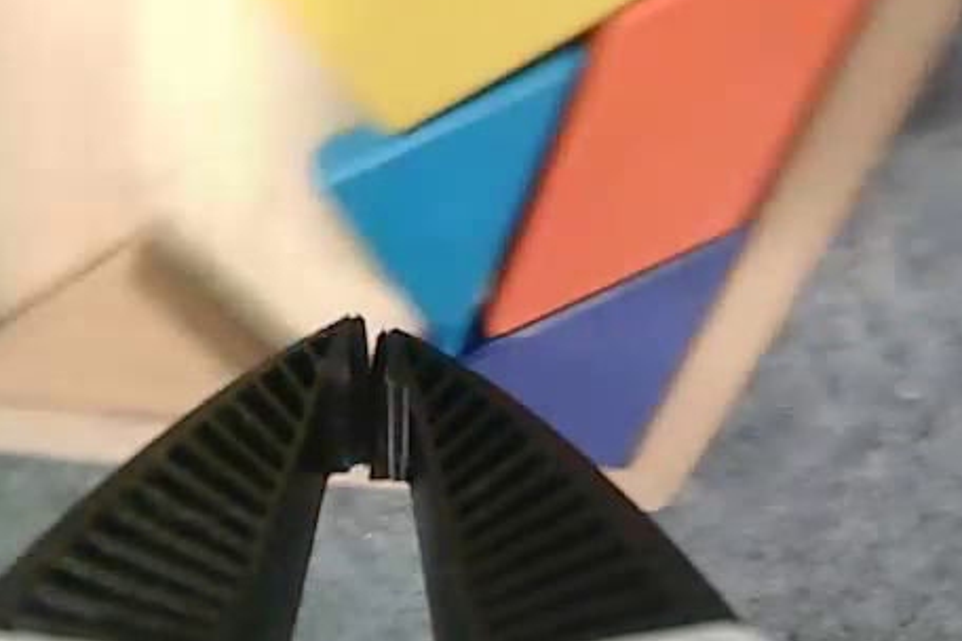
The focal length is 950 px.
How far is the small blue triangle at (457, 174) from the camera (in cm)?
11.7
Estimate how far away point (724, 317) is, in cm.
13.1
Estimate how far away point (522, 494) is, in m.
0.097
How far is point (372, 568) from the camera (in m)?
0.171
